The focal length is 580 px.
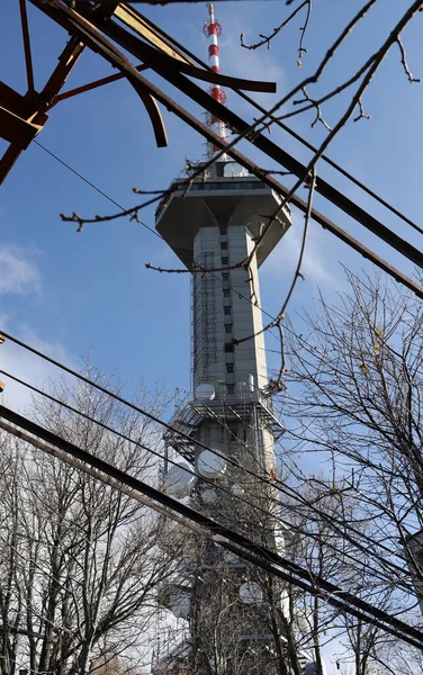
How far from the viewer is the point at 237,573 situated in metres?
19.8

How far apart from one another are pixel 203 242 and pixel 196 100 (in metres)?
47.3

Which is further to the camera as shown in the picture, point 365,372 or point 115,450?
point 115,450

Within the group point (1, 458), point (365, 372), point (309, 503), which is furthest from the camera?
point (1, 458)

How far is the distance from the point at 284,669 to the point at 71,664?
5.47 metres

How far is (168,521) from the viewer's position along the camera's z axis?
1359 cm

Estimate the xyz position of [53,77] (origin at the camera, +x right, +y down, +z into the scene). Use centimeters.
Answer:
(-136, -224, 495)

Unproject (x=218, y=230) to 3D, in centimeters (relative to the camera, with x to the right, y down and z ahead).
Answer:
(65, -960, 5150)

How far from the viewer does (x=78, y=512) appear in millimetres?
12562

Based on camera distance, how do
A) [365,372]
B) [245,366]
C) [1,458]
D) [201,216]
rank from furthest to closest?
[201,216], [245,366], [1,458], [365,372]

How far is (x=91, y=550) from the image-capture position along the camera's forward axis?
39.0 feet

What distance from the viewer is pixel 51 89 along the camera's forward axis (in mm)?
4875

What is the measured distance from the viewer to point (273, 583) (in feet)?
50.1

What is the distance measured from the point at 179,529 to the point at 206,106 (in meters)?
12.0

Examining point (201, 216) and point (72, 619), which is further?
point (201, 216)

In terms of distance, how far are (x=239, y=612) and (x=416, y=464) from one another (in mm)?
19497

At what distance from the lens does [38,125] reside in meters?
4.90

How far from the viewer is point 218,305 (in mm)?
46469

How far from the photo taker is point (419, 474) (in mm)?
5582

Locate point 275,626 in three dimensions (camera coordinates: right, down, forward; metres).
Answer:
(1.61, 7.30, 14.58)

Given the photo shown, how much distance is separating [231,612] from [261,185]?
3941 cm

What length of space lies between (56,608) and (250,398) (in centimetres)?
2881

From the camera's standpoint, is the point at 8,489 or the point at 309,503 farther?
the point at 8,489
